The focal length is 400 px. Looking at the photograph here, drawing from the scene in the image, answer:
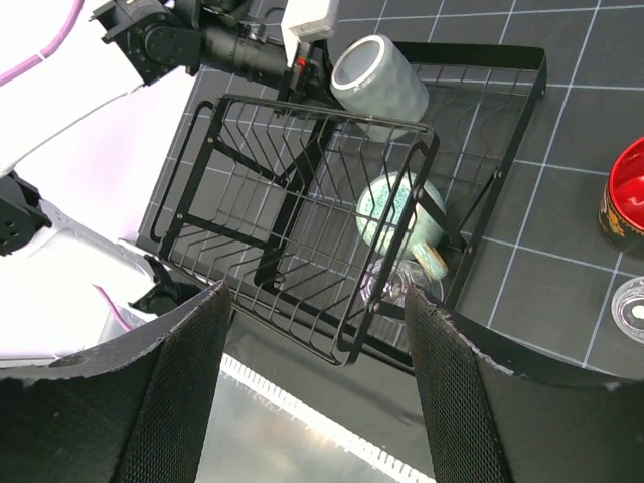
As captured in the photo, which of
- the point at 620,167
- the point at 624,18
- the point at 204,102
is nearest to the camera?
the point at 620,167

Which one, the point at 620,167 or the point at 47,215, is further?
the point at 47,215

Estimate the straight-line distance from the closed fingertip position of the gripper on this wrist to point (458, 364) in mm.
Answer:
71

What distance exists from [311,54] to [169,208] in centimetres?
55.9

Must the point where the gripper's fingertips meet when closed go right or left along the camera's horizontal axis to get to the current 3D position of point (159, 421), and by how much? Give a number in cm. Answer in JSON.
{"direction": "left", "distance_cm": 3.2}

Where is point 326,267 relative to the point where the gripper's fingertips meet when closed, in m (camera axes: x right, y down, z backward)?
(0.007, 0.023, -0.468)

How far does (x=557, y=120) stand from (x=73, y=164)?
857mm

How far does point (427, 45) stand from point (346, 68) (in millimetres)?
160

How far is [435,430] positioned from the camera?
0.105 m

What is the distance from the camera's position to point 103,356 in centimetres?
7.6

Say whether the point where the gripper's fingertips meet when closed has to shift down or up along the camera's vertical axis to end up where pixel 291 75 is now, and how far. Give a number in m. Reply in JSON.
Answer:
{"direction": "up", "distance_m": 0.196}

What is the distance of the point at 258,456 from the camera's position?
1.977 ft

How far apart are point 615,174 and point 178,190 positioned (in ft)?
2.491

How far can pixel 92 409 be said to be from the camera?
59 mm

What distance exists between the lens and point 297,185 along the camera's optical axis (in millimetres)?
614

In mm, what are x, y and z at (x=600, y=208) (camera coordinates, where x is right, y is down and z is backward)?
(301, -35, -424)

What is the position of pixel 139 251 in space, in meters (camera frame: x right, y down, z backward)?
(-0.409, 0.022, -0.870)

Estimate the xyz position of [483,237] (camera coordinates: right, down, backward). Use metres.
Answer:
(0.208, -0.004, -0.510)

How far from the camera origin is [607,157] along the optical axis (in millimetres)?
459

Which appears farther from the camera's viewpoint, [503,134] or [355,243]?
[355,243]

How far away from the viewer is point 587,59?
0.493 metres

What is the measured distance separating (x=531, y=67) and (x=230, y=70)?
0.376 meters

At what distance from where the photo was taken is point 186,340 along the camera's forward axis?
9.8 centimetres

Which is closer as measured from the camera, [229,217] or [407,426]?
[407,426]

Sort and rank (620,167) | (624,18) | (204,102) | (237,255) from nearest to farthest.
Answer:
(620,167) < (204,102) < (624,18) < (237,255)

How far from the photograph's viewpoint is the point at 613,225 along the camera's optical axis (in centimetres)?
38.3

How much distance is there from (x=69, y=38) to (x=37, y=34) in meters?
0.452
